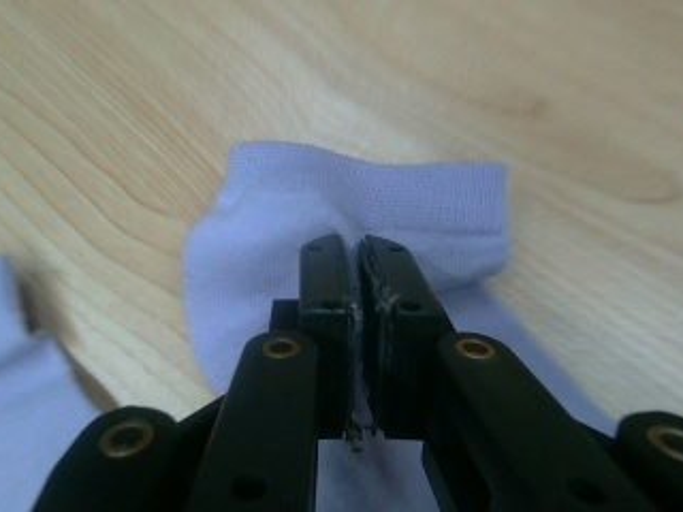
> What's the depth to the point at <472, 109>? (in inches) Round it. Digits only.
6
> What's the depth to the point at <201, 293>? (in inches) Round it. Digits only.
4
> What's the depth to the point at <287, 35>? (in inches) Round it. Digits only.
6
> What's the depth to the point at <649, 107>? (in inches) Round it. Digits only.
6
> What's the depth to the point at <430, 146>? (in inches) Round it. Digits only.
5
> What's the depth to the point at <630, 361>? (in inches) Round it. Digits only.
5
